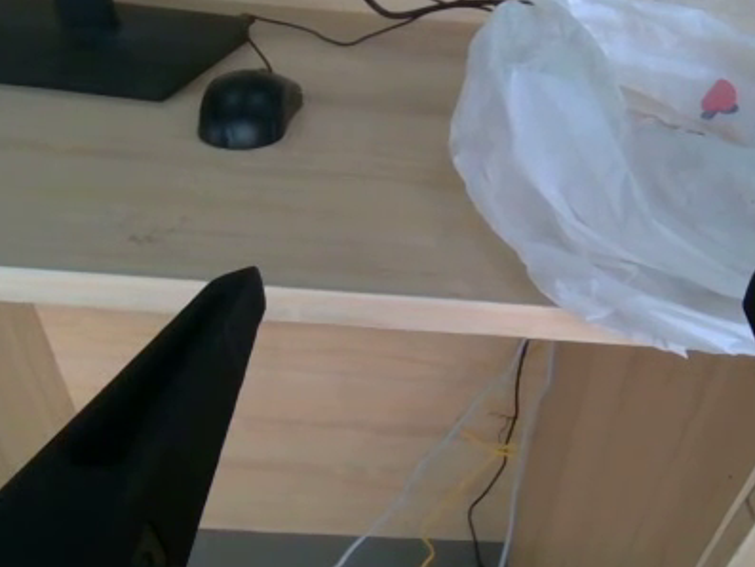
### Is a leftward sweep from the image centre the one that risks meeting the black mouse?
yes

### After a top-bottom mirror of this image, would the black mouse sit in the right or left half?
left

